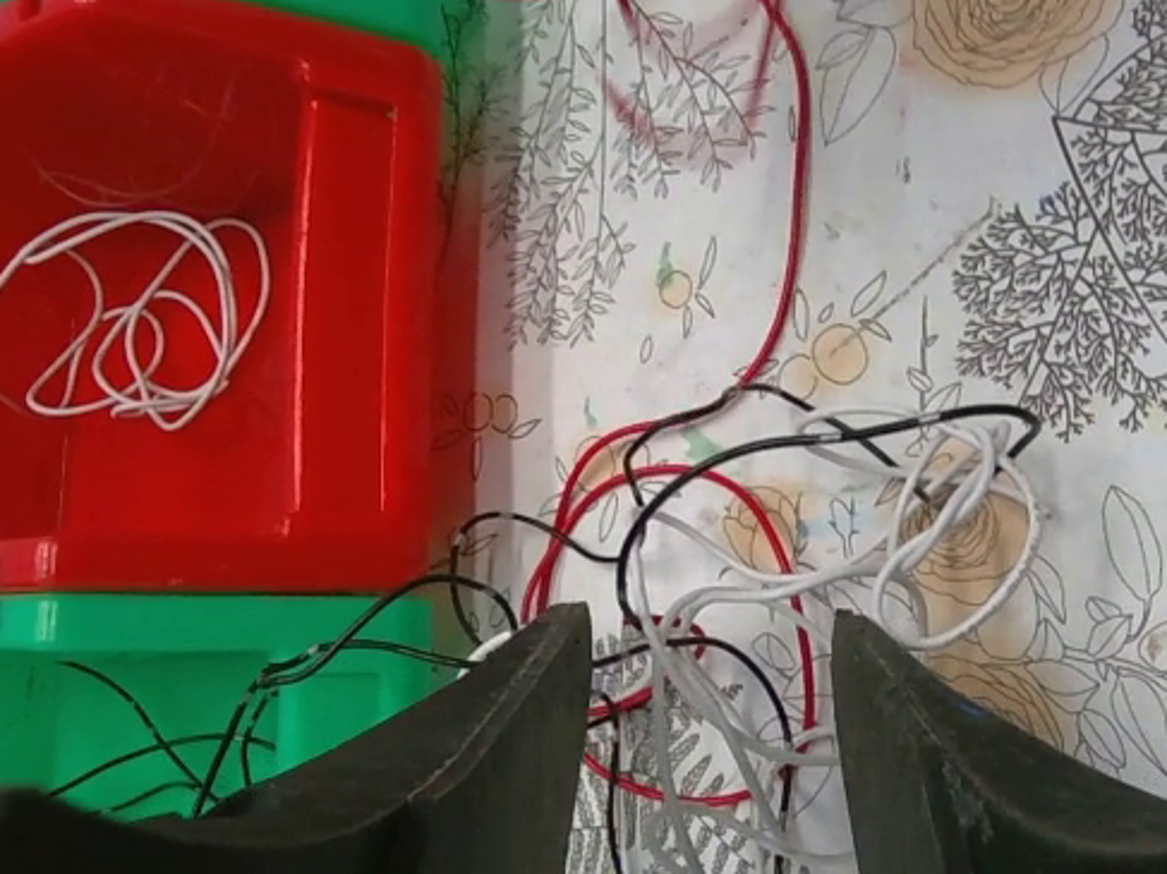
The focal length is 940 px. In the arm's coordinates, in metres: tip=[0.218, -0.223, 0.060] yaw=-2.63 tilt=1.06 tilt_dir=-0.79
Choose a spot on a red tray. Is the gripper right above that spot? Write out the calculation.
Red tray: at (140, 92)
Where the gripper would land: (805, 633)
Error right in the image: about -0.132 m
Error up in the image: about 0.118 m
Image right, in the arm's axes = (cos(yaw), sin(yaw)) = (cos(-2.63), sin(-2.63)) = (-0.872, -0.490)
Image up, in the arm's axes = (-sin(yaw), cos(yaw)) = (0.490, -0.872)
Move = error right * image right + error up * image up = -0.132 * (-0.872, -0.490) + 0.118 * (0.490, -0.872) = (0.173, -0.038) m
Goal = tip + move = (0.218, -0.223) + (0.173, -0.038) = (0.391, -0.261) m
Length of the move = sqrt(0.173^2 + (-0.038)^2) = 0.177 m
Lined up (within 0.02 m)? 0.177 >= 0.02, so no
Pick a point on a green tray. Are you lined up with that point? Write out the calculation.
Green tray: at (22, 688)
Where the gripper would land: (805, 633)
Error right in the image: about -0.240 m
Error up in the image: about -0.018 m
Image right, in the arm's axes = (cos(yaw), sin(yaw)) = (cos(-2.63), sin(-2.63)) = (-0.872, -0.490)
Image up, in the arm's axes = (-sin(yaw), cos(yaw)) = (0.490, -0.872)
Move = error right * image right + error up * image up = -0.240 * (-0.872, -0.490) + (-0.018) * (0.490, -0.872) = (0.200, 0.133) m
Goal = tip + move = (0.218, -0.223) + (0.200, 0.133) = (0.418, -0.090) m
Length of the move = sqrt(0.200^2 + 0.133^2) = 0.240 m
Lined up (within 0.02 m)? 0.240 >= 0.02, so no
